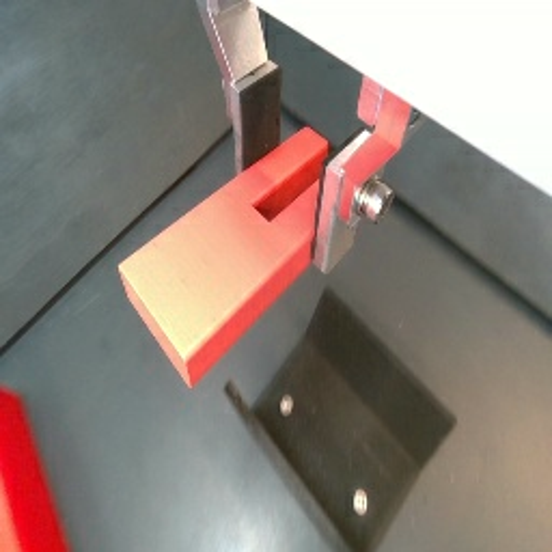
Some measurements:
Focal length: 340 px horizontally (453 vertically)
For this image, is the spot at (341, 402) less than 20 cm away from the camera?

No.

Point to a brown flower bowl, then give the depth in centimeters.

I can't tell, because I don't see any brown flower bowl.

how far is the spot at (246, 59) from the spot at (42, 104) in real life
Answer in a sentence.

They're about 29.4 cm apart.

